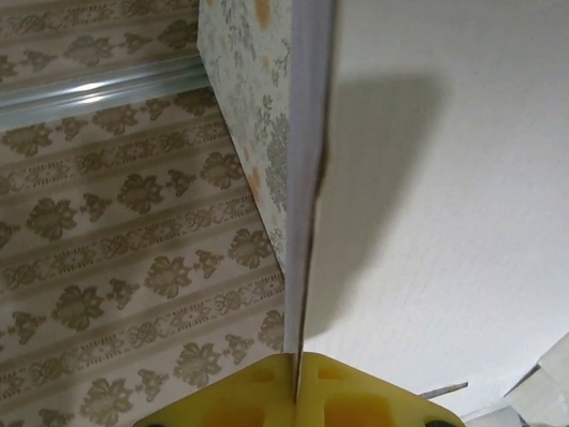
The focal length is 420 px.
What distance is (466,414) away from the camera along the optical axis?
20.1 centimetres

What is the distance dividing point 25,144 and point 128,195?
6.89 inches

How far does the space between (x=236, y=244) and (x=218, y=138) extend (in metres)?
0.187

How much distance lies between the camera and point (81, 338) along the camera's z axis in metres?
0.606

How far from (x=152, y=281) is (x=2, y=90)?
36.2 cm

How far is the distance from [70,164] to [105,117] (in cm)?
9.7

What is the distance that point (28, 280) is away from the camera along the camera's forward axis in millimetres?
609

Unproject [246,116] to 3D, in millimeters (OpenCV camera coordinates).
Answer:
(-49, -124, 539)

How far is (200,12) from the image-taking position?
59.2 cm

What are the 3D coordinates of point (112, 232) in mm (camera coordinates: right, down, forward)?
(-267, 29, 652)

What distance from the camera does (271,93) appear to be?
433 mm

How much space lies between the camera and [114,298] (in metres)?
0.629

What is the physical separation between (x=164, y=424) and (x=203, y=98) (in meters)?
0.727

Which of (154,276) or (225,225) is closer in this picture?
(154,276)

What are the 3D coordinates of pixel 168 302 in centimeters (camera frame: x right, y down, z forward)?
(-17.9, 13.6, 64.5)

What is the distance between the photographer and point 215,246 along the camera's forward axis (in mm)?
683

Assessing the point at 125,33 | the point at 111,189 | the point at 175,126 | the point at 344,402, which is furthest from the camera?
the point at 175,126

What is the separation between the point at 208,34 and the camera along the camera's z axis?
0.589 meters

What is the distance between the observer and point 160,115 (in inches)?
28.15

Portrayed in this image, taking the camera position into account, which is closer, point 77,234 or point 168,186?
point 77,234

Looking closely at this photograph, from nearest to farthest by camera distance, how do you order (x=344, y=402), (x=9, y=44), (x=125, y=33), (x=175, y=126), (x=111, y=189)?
(x=344, y=402) → (x=9, y=44) → (x=125, y=33) → (x=111, y=189) → (x=175, y=126)

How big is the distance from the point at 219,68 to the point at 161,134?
7.10 inches

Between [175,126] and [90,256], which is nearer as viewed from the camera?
[90,256]
